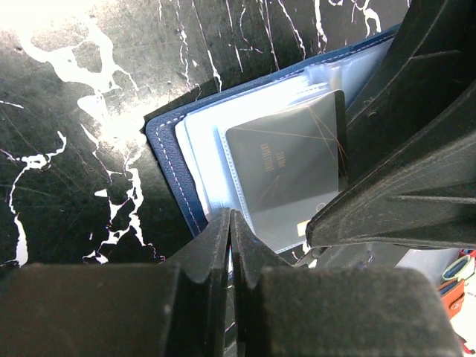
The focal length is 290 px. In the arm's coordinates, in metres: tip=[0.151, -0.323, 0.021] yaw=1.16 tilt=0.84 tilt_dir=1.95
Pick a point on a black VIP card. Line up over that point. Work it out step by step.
Black VIP card: at (288, 154)
Spot straight below the gripper: (219, 211)
Error right in the picture ≈ 0.021 m
Error up in the picture ≈ 0.033 m
Picture right, in the arm's axes = (cos(yaw), sin(yaw)) = (cos(1.16), sin(1.16)) = (0.399, 0.917)
Picture up, in the arm's axes = (-sin(yaw), cos(yaw)) = (-0.917, 0.399)
Move = error right · picture right + error up · picture up = 0.021 · (0.399, 0.917) + 0.033 · (-0.917, 0.399) = (-0.022, 0.032) m
Target = tip + move = (0.151, -0.323) + (-0.022, 0.032) = (0.129, -0.291) m
Distance to move = √((-0.022)² + 0.032²) = 0.039 m
Lined up before moving (within 0.02 m)? 0.039 ≥ 0.02, so no
